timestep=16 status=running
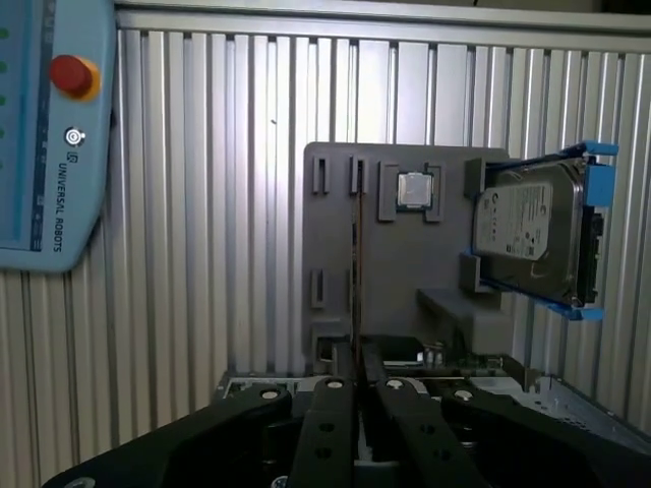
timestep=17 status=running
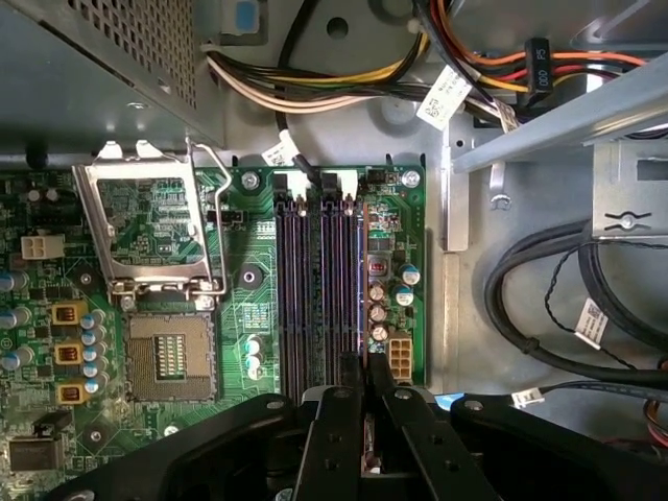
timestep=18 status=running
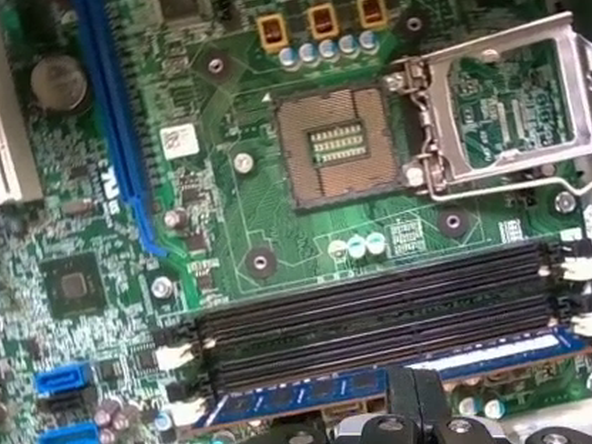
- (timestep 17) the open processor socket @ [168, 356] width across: 4.0 cm
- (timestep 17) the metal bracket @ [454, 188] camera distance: 19.2 cm
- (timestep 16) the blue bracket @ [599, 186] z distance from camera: 25.3 cm
